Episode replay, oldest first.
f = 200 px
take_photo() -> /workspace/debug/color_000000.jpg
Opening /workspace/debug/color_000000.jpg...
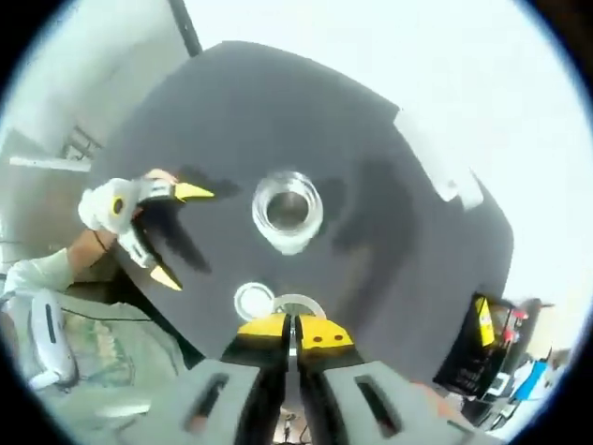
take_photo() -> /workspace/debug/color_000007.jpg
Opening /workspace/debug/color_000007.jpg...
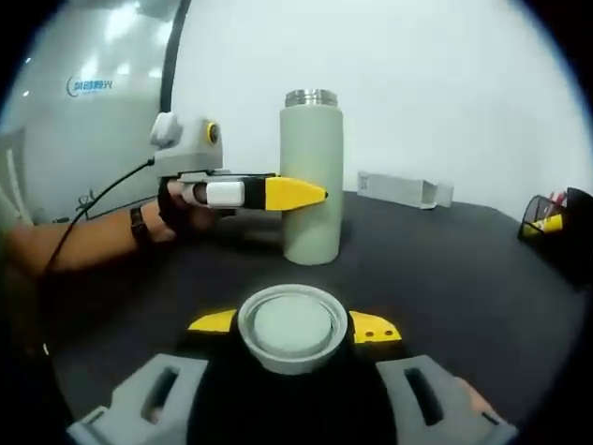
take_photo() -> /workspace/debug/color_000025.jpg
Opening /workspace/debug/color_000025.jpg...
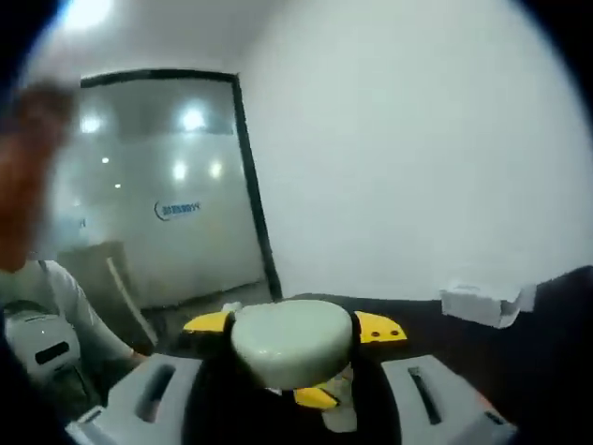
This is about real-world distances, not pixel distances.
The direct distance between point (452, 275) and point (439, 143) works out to 13.7 inches.
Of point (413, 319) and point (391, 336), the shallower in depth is point (391, 336).
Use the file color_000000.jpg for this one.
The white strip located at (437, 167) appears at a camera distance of 11.7 inches.
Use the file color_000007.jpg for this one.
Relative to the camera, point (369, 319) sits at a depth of 3.5 inches.
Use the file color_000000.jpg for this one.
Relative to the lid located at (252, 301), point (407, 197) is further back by 2.2 inches.
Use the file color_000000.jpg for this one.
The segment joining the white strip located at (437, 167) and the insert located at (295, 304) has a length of 14.3 inches.
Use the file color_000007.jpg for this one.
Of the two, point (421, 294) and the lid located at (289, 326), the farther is point (421, 294).
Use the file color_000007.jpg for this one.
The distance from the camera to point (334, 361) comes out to 3.2 inches.
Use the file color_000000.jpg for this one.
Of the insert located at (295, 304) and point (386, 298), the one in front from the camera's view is the insert located at (295, 304).
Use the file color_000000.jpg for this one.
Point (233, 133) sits 13.8 inches from the camera.
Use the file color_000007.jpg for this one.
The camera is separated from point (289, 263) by 7.5 inches.
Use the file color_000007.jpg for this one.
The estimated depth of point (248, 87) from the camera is 22.6 inches.
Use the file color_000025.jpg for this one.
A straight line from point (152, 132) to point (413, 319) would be 54.0 inches long.
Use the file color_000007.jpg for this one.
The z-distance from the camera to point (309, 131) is 5.8 inches.
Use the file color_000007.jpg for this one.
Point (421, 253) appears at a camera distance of 7.8 inches.
